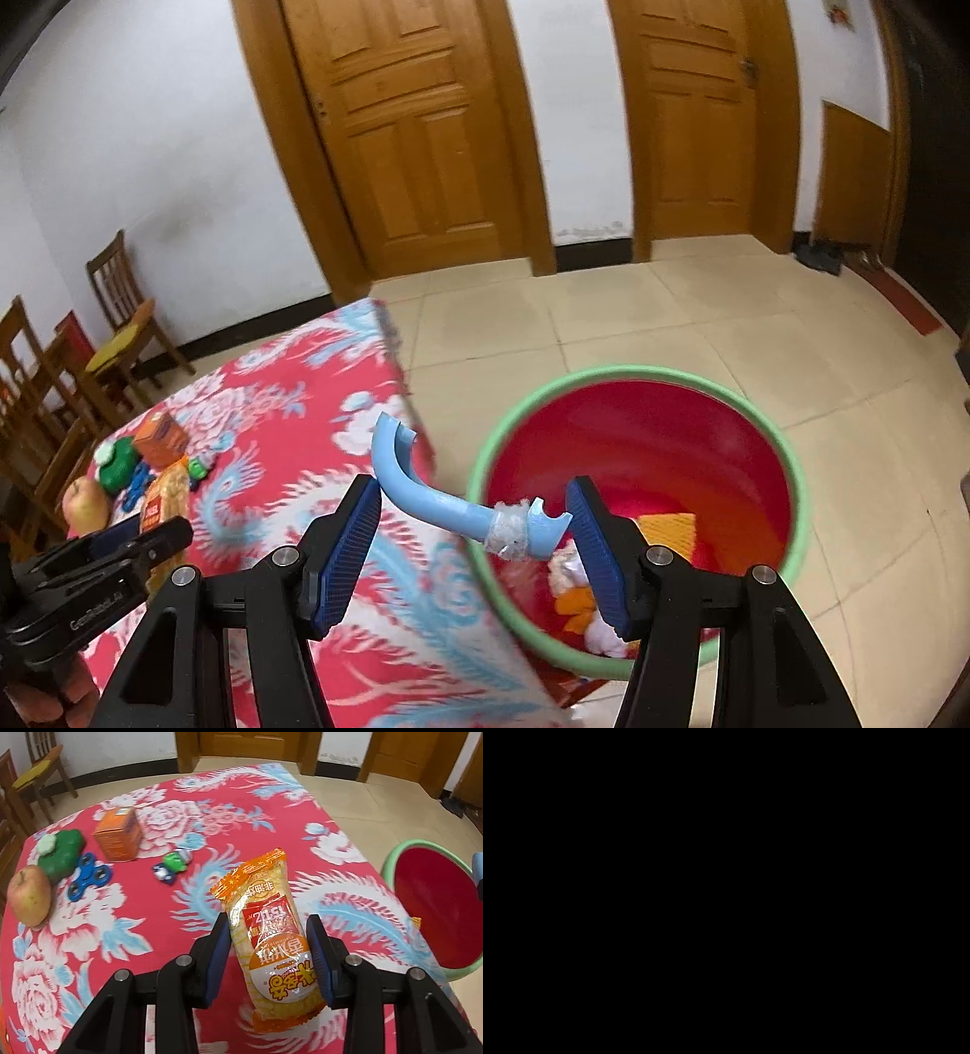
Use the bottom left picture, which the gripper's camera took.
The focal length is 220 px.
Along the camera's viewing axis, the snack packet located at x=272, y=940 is 10.2 centimeters out.
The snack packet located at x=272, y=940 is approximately 3.6 centimeters in width.
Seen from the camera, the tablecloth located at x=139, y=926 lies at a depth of 17.7 centimeters.
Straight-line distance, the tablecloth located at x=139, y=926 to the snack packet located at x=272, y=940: 15.0 centimeters.
